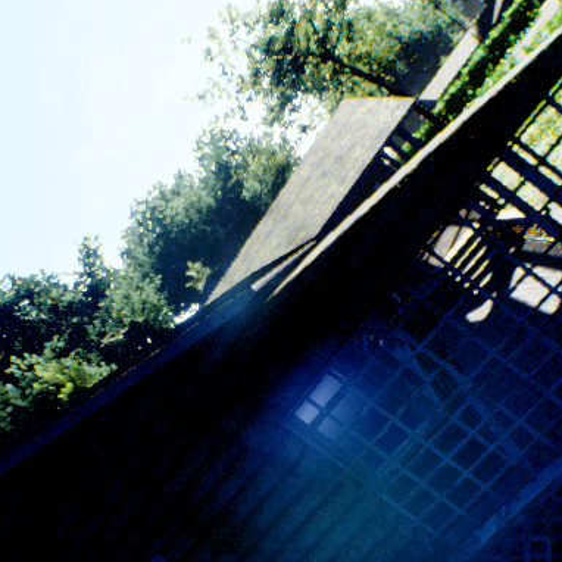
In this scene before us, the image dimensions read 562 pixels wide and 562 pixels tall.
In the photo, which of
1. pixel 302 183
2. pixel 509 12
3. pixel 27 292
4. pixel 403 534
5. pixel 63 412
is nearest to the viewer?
pixel 63 412

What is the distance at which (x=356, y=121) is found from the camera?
16.1 metres

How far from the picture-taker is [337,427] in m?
12.0

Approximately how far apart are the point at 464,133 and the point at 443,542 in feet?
13.0

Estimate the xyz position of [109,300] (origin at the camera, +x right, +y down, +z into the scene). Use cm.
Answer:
(-1743, 224, 4752)

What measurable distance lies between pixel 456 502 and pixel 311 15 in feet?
134

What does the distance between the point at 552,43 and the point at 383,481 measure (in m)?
4.28

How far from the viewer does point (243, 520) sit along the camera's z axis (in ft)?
15.9

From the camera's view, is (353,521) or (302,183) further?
(302,183)

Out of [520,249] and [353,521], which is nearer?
[353,521]

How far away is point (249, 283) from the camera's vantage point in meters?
3.92

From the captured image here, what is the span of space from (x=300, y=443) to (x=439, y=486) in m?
1.75

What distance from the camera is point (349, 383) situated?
5.08 meters

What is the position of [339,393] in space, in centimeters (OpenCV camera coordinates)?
(64, 127, 511)

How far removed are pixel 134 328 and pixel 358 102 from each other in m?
35.8

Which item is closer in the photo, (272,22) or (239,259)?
(239,259)

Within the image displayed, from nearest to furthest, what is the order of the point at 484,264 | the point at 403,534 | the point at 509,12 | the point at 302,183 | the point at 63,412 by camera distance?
1. the point at 63,412
2. the point at 403,534
3. the point at 484,264
4. the point at 302,183
5. the point at 509,12

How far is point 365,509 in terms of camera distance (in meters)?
4.66

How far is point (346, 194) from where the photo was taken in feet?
44.6

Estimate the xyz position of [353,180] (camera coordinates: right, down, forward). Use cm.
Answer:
(199, -267, 1361)

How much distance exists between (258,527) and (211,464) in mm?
894

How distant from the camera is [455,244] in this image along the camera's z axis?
14063 mm

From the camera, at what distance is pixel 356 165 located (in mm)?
14024
